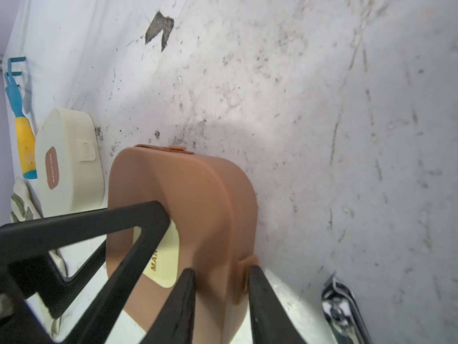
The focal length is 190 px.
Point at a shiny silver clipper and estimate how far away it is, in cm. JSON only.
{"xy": [341, 304], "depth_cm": 7.7}
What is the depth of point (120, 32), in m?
0.17
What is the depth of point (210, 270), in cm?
9.0
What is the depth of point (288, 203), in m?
0.10
